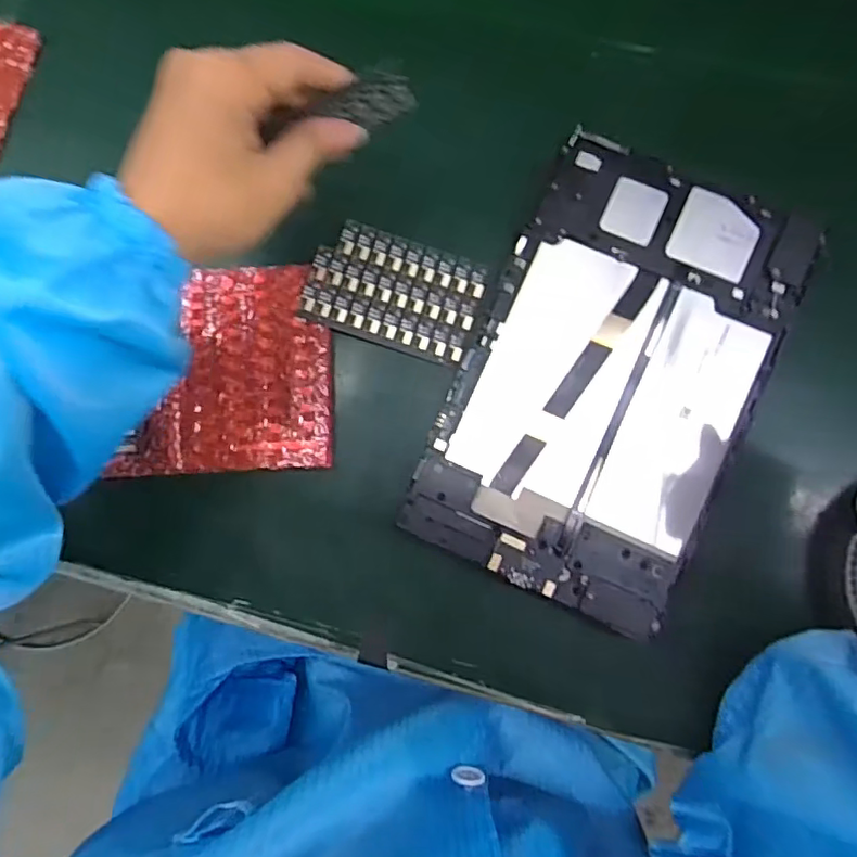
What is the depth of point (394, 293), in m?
0.358
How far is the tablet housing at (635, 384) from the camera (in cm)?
33.1
